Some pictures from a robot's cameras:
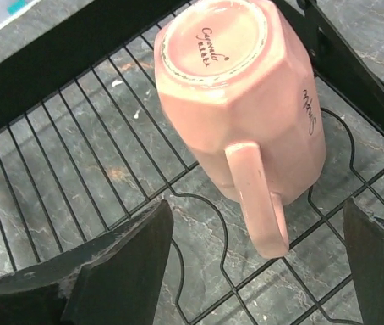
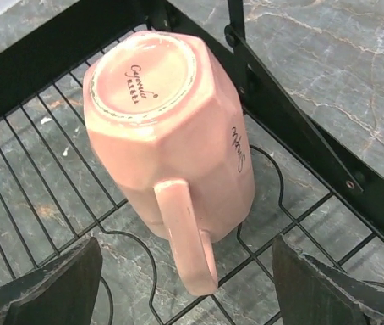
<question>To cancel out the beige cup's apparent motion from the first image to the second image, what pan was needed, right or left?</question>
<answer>left</answer>
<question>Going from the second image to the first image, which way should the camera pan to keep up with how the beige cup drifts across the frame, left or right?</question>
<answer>right</answer>
